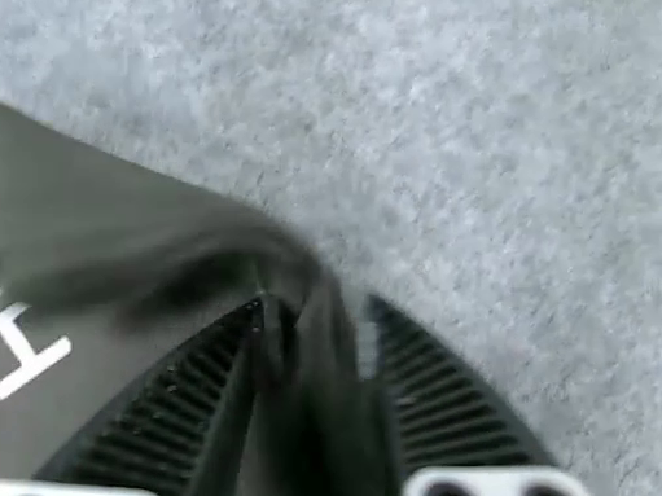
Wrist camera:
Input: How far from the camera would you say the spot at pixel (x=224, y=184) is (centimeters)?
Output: 18.4cm
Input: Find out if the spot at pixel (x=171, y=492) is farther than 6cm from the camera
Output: yes
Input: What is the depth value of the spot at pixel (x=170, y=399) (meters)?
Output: 0.096m
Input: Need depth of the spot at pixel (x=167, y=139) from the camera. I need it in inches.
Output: 7.2in
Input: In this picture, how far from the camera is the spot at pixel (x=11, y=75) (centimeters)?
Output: 17.5cm
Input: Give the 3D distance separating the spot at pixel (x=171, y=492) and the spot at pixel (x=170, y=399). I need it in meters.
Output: 0.019m
